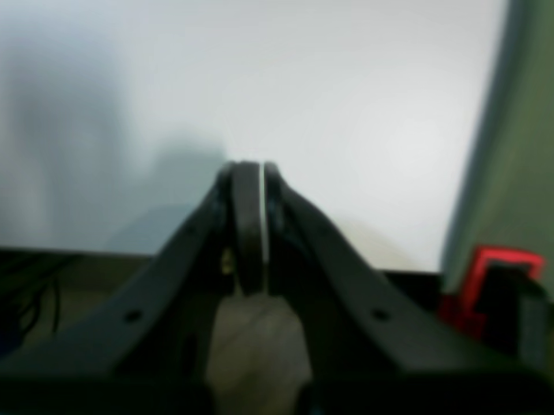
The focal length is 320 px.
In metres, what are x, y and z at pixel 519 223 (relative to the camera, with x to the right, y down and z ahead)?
(0.115, 0.008, 0.156)

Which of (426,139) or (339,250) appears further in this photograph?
(426,139)

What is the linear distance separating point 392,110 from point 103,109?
13.2 centimetres

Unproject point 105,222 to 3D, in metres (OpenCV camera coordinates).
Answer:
(-0.089, 0.008, 0.159)

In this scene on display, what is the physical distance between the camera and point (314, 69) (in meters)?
0.14

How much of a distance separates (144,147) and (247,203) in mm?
82

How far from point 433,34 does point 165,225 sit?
14.8 cm

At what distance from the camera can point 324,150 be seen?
0.487 ft

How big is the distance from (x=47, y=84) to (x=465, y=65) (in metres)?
0.18

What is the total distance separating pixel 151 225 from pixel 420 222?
0.442ft

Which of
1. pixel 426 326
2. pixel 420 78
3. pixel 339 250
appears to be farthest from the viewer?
pixel 420 78

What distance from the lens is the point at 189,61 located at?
138 millimetres

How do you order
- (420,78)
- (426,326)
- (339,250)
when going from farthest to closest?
1. (420,78)
2. (339,250)
3. (426,326)

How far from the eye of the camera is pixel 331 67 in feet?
0.45

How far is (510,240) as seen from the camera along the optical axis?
0.16 m

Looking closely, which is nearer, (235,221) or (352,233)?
(235,221)

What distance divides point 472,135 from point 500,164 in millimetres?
18

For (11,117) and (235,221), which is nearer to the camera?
(235,221)

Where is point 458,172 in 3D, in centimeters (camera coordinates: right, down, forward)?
(8.4, -1.6, 15.1)

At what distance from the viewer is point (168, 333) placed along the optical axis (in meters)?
0.06

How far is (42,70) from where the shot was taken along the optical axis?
138 mm

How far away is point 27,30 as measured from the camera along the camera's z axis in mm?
134

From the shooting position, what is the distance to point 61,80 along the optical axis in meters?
0.14
